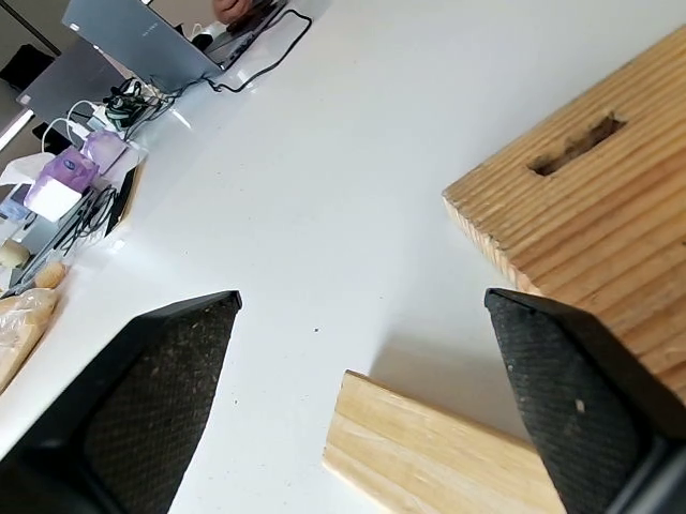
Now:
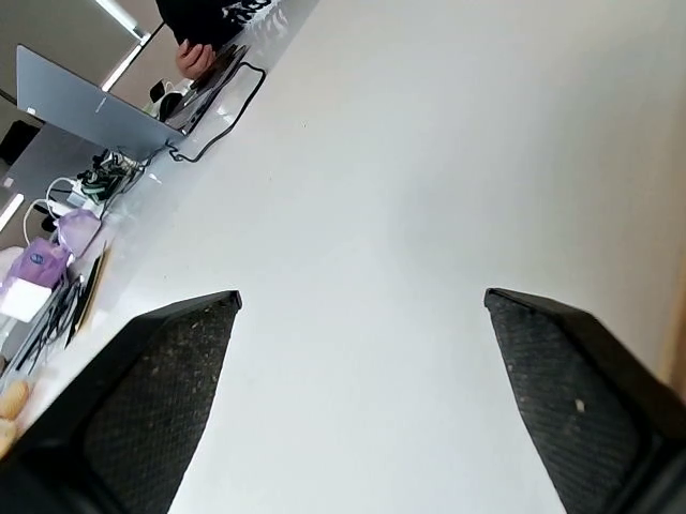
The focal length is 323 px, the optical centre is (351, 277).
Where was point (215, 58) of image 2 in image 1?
[253, 5]
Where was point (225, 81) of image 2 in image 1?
[267, 26]
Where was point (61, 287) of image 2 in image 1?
[91, 194]
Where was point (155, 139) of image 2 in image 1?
[192, 71]
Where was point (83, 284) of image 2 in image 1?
[116, 191]
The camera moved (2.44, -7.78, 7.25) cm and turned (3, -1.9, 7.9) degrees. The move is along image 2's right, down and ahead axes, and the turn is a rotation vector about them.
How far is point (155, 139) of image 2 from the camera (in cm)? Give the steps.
Same point in image 1: (192, 71)
Lens distortion: small
With the camera's turn undone = (192, 71) rotated by (-3, 1.9, -7.9) degrees = (185, 119)
Parallax in x = 185 - 155 = 30 px
Pixels from centre = 185 - 351 = -166 px
Depth = (focal length * move right - pixels from centre * move ahead) / parallax = (323 * 2.44 - (-166) * 7.25) / 30 = (788.12 - (-1203.5)) / 30 = 1991.62 / 30 = 66.4 cm
